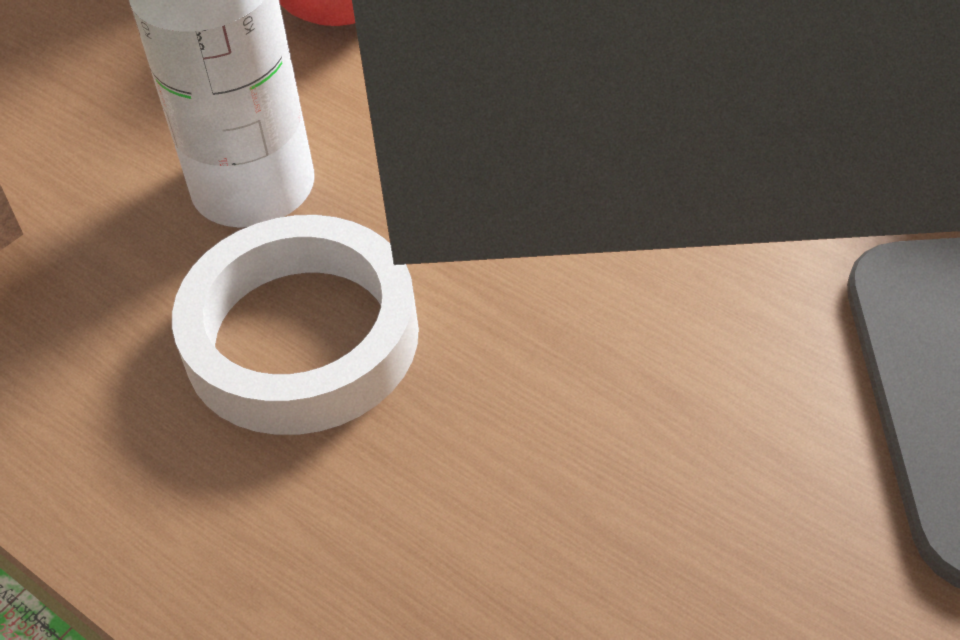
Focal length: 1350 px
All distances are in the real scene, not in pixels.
d(the spot at 823,64, the spot at 482,94): 10.1 centimeters.
distance from the spot at 625,468 to the spot at 386,176: 17.3 centimeters.
measured distance the spot at 504,109 to the spot at 803,484: 21.1 centimeters.
the spot at 879,134 camera distance: 42.2 centimeters.
